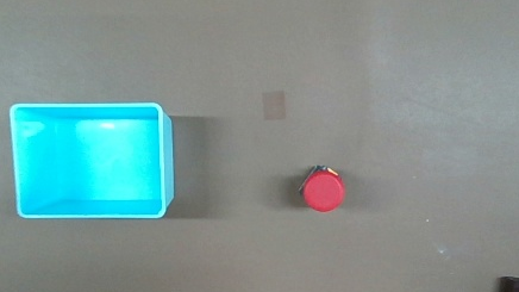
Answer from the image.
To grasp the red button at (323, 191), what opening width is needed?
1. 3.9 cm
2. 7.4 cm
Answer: 1
